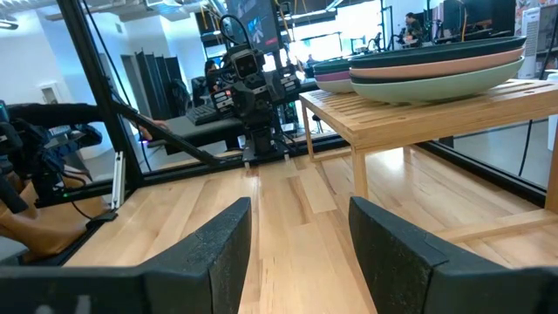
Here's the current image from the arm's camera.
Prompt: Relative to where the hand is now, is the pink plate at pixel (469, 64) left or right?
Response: Easy: right.

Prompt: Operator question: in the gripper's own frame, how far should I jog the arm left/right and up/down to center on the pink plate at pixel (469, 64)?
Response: Shift 0.18 metres right and 0.05 metres up.

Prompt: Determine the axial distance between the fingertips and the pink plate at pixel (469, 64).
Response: About 0.20 metres, forward only.

